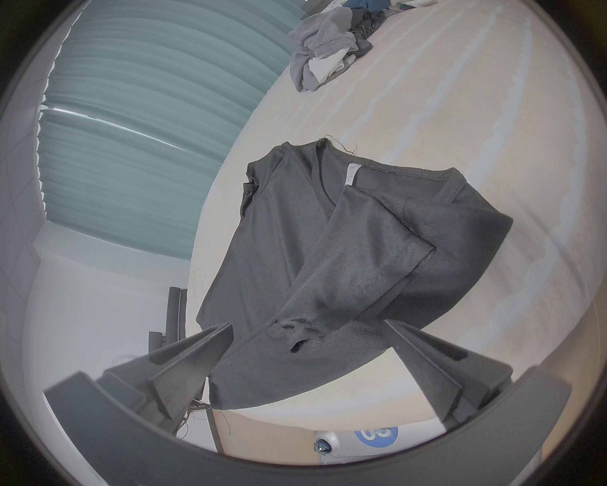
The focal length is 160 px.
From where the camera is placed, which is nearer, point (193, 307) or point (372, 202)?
point (372, 202)

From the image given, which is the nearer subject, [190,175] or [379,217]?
[379,217]

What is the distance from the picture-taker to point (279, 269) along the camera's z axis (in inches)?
8.66

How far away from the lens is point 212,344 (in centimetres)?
7.0

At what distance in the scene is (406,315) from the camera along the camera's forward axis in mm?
100

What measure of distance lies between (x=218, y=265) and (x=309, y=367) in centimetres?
41.9

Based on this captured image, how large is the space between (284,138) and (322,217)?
10.74 inches

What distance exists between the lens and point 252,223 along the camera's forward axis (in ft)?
1.067

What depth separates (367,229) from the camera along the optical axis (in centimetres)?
12.2

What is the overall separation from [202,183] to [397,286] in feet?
6.210

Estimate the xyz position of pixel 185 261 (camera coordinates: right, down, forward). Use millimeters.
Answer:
(-1938, 303, 2340)

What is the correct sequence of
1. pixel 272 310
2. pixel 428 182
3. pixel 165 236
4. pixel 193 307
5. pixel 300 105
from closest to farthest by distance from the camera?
pixel 428 182, pixel 272 310, pixel 300 105, pixel 193 307, pixel 165 236

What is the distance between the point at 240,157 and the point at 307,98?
0.453m

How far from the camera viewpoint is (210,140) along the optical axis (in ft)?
4.006

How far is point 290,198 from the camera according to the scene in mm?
241

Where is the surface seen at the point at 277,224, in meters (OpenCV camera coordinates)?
(-0.040, -0.029, 0.246)

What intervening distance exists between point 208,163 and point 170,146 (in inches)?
16.09

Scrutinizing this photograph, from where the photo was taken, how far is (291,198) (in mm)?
240

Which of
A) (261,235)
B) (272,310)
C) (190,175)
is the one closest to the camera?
(272,310)

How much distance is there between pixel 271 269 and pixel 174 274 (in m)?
2.732

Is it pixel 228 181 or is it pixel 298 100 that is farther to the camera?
pixel 228 181

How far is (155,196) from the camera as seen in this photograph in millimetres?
1384

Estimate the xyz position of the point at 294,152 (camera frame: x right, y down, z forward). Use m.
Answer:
(-0.014, -0.150, 0.250)
